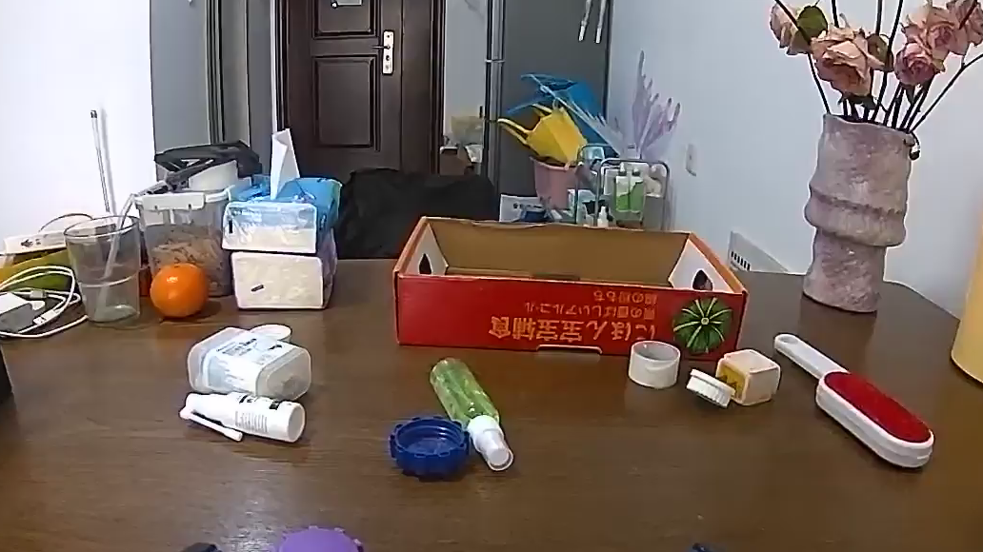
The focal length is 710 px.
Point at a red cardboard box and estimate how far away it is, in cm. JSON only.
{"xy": [472, 283], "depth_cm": 63.0}
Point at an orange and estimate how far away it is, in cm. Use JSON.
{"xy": [182, 286], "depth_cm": 70.4}
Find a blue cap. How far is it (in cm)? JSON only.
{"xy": [425, 445], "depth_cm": 49.2}
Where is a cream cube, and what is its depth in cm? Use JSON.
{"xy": [748, 372], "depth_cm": 56.0}
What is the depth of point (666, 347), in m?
0.616
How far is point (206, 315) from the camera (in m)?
0.731
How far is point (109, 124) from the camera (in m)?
2.623
